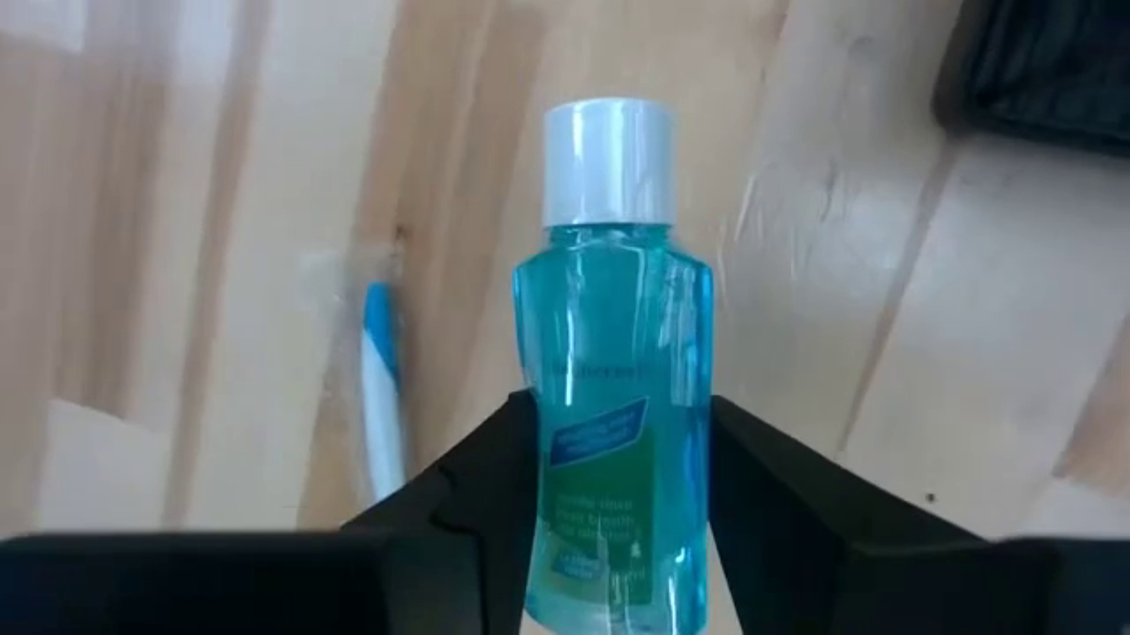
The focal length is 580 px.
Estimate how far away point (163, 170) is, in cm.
15.7
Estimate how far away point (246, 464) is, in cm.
16.6
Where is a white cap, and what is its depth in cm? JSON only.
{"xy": [606, 133], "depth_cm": 8.8}
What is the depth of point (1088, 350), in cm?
12.3
